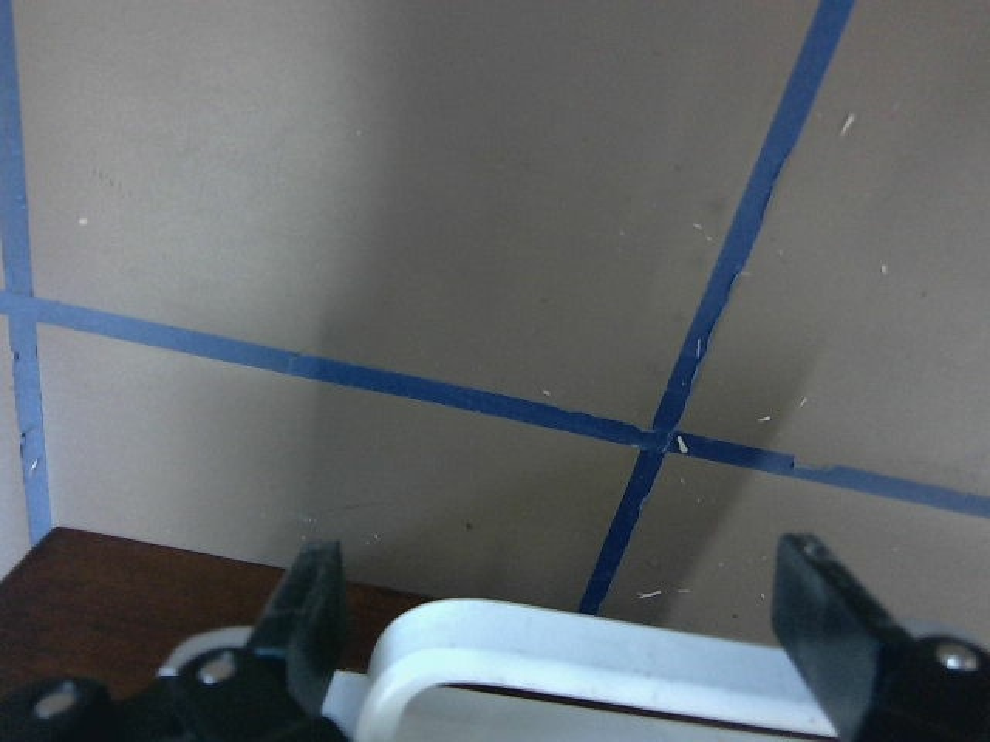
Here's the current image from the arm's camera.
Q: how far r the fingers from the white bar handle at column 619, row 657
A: Roughly 0.03 m
